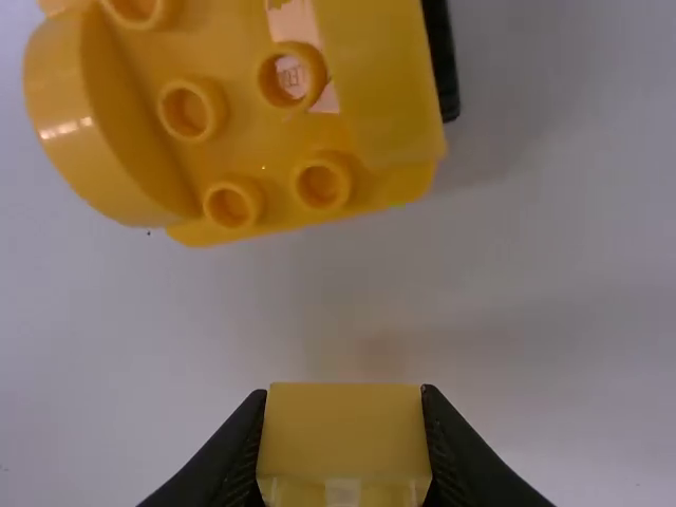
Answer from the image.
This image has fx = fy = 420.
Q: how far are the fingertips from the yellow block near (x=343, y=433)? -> Looks like 17 mm.
